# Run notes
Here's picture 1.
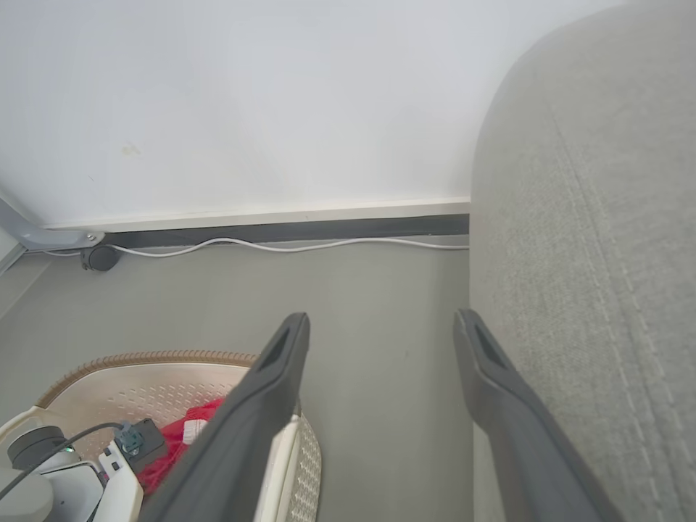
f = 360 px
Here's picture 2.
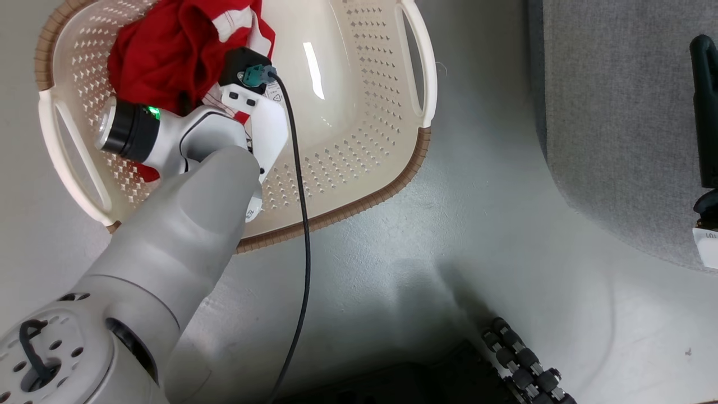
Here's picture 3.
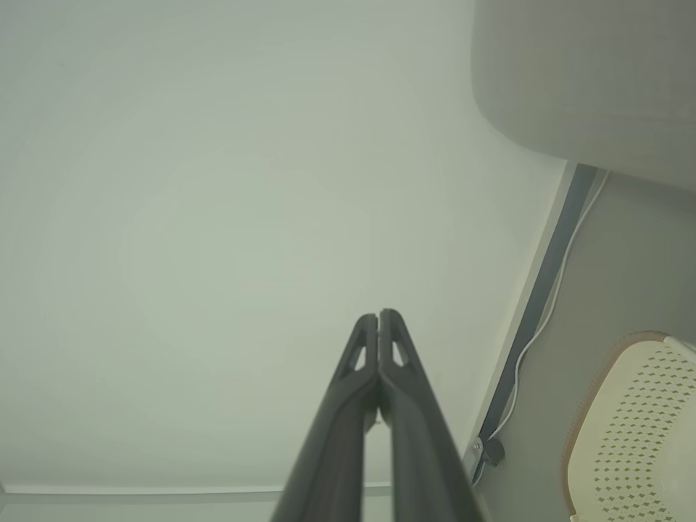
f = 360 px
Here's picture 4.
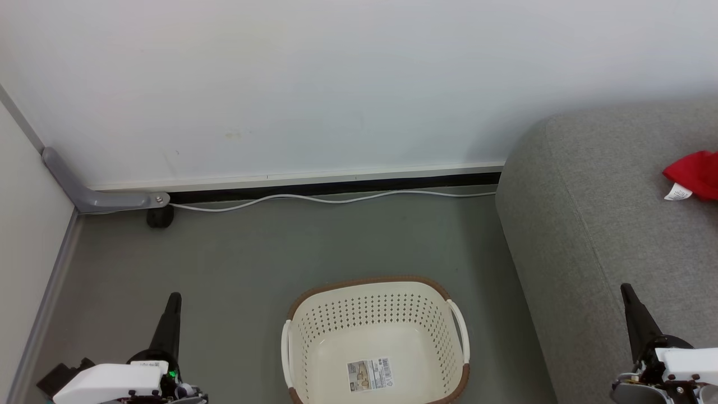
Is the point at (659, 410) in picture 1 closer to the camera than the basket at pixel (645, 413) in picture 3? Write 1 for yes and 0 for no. 1
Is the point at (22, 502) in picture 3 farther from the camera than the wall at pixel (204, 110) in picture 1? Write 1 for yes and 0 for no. 1
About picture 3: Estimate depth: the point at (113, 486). 0.902 metres
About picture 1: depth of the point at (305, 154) 0.581 metres
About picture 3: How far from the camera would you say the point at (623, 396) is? 0.427 metres
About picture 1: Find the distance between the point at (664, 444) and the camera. 0.073 metres
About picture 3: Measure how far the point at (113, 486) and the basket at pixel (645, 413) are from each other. 1.190 metres
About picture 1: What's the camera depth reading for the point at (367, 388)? 0.464 metres
